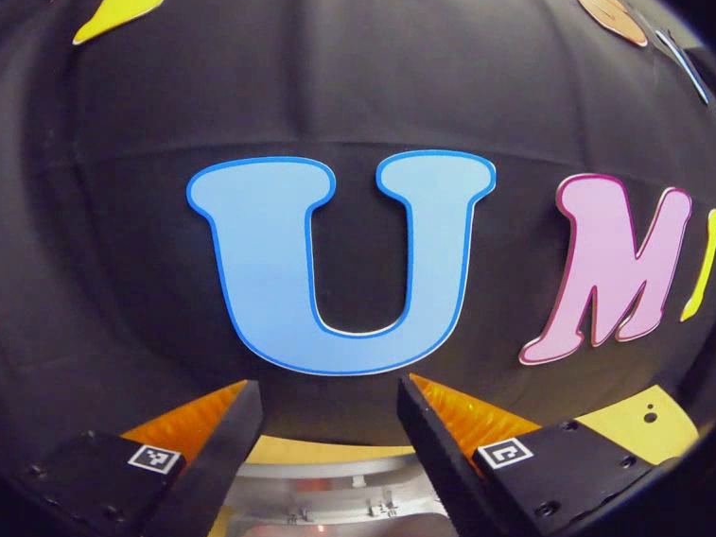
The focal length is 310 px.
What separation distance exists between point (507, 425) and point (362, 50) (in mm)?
372

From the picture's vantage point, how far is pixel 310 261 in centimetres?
32.1

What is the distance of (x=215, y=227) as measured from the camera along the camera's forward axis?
1.007 ft

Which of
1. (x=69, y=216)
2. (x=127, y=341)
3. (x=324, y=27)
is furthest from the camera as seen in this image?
(x=127, y=341)

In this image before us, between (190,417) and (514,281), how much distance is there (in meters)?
0.361

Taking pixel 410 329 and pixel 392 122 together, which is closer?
pixel 392 122

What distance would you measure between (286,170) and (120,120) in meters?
0.262

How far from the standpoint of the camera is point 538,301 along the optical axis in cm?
35.2

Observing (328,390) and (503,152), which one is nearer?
(503,152)

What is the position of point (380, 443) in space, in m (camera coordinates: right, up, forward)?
(0.054, -0.388, 0.498)

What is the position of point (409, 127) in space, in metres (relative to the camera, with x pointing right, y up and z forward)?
(0.056, 0.164, 0.278)

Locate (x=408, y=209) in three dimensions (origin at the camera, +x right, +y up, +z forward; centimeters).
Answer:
(5.3, 6.9, 30.5)

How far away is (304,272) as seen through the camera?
32.6 centimetres

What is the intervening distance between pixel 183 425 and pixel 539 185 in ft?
1.290

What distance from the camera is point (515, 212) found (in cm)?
31.0

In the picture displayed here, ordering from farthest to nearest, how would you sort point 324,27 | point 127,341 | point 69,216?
point 127,341
point 69,216
point 324,27

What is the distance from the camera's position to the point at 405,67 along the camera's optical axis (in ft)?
0.838

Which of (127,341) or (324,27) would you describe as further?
(127,341)

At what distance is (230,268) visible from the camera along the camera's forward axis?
1.067 ft

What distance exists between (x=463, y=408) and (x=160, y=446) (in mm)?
116

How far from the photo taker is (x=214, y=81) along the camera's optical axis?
0.834 feet

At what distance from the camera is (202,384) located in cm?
42.4

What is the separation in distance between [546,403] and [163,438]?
2.047 feet
